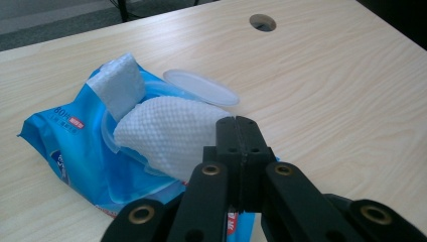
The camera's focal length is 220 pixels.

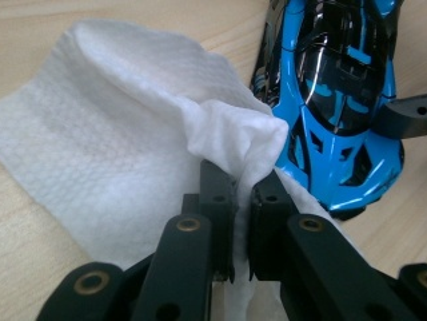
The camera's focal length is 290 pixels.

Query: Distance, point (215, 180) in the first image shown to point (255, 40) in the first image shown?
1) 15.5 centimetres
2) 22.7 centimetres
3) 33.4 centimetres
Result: 3) 33.4 centimetres
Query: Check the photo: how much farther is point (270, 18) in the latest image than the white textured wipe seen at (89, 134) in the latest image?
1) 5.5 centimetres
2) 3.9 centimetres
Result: 1) 5.5 centimetres
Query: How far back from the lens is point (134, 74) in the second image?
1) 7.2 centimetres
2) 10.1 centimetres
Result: 2) 10.1 centimetres
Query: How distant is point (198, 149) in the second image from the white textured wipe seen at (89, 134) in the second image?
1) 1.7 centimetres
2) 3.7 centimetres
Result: 2) 3.7 centimetres
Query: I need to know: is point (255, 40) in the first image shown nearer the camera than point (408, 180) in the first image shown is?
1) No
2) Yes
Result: 1) No
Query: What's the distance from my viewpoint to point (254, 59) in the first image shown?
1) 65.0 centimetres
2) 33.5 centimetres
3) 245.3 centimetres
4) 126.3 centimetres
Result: 2) 33.5 centimetres
